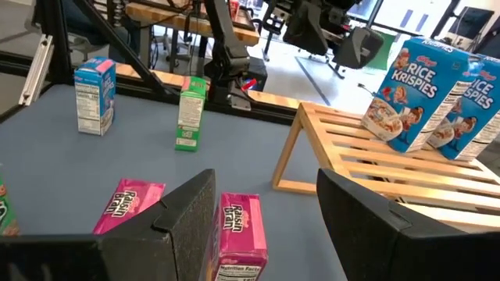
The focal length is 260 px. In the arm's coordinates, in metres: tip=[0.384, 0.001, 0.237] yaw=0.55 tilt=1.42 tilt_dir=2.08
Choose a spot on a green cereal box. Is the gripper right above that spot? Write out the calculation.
Green cereal box: pixel (193, 90)
Going straight down, the gripper lands: below the picture
Error right in the picture ~ -0.082 m
Error up in the picture ~ 0.329 m
Picture right, in the arm's axes = (cos(yaw), sin(yaw)) = (cos(0.55), sin(0.55)) = (0.853, 0.523)
Picture up, in the arm's axes = (-sin(yaw), cos(yaw)) = (-0.523, 0.853)
Move = error right * picture right + error up * picture up = -0.082 * (0.853, 0.523) + 0.329 * (-0.523, 0.853) = (-0.242, 0.238) m
Target = tip + move = (0.384, 0.001) + (-0.242, 0.238) = (0.142, 0.239) m
Distance to move = sqrt((-0.242)**2 + 0.238**2) = 0.339 m
Lined up (within 0.02 m)? 0.339 >= 0.02, so no
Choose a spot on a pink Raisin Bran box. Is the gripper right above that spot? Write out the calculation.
Pink Raisin Bran box: pixel (137, 193)
Going straight down, the gripper lands: below the picture
Error right in the picture ~ -0.085 m
Error up in the picture ~ 0.089 m
Picture right, in the arm's axes = (cos(yaw), sin(yaw)) = (cos(0.55), sin(0.55)) = (0.853, 0.523)
Picture up, in the arm's axes = (-sin(yaw), cos(yaw)) = (-0.523, 0.853)
Move = error right * picture right + error up * picture up = -0.085 * (0.853, 0.523) + 0.089 * (-0.523, 0.853) = (-0.119, 0.031) m
Target = tip + move = (0.384, 0.001) + (-0.119, 0.031) = (0.265, 0.032) m
Distance to move = sqrt((-0.119)**2 + 0.031**2) = 0.123 m
Lined up (within 0.02 m)? 0.123 >= 0.02, so no
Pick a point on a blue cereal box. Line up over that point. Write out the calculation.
Blue cereal box: pixel (433, 72)
Going straight down, the gripper lands: below the picture
Error right in the picture ~ 0.188 m
Error up in the picture ~ 0.193 m
Picture right, in the arm's axes = (cos(yaw), sin(yaw)) = (cos(0.55), sin(0.55)) = (0.853, 0.523)
Picture up, in the arm's axes = (-sin(yaw), cos(yaw)) = (-0.523, 0.853)
Move = error right * picture right + error up * picture up = 0.188 * (0.853, 0.523) + 0.193 * (-0.523, 0.853) = (0.059, 0.263) m
Target = tip + move = (0.384, 0.001) + (0.059, 0.263) = (0.443, 0.264) m
Distance to move = sqrt(0.059**2 + 0.263**2) = 0.270 m
Lined up before moving (within 0.02 m)? 0.270 >= 0.02, so no
